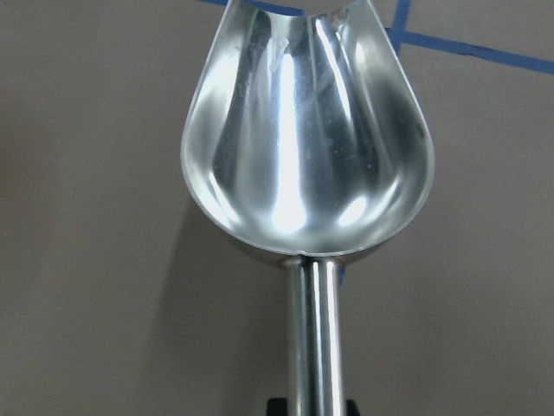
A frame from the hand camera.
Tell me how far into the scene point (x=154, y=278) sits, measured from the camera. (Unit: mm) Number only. 273
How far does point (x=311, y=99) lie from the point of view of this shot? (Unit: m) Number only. 0.184
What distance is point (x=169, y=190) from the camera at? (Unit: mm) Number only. 286
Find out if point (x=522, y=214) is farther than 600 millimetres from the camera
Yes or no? No.
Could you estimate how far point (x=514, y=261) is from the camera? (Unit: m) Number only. 0.263
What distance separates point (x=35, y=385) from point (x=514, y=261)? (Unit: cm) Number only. 32.5
